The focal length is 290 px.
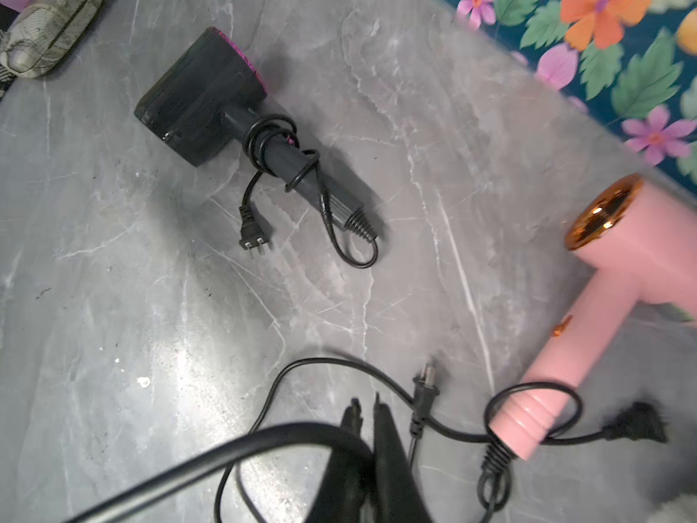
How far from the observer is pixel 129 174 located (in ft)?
1.154

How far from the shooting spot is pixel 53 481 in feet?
0.958

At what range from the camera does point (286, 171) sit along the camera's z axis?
0.286 metres

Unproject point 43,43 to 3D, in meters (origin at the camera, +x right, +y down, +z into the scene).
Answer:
(-0.369, -0.245, 0.362)

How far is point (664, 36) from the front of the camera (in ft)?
0.744

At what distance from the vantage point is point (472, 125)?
32.3 centimetres

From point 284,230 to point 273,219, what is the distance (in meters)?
0.017

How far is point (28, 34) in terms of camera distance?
35.5 centimetres

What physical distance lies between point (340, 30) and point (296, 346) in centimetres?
36.0

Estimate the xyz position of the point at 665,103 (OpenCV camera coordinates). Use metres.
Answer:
(0.289, -0.134, 0.253)

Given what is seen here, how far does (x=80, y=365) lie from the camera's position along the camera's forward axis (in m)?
0.312

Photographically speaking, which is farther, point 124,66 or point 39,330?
point 124,66

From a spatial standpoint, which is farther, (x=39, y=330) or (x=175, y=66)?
(x=39, y=330)

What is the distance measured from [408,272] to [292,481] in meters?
0.210

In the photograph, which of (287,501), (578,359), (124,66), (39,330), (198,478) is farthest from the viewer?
(124,66)

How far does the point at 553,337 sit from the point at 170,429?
1.179 feet

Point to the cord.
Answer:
(243,443)

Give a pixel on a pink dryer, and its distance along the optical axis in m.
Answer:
[651,271], 0.212 m

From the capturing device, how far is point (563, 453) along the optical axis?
0.254 metres
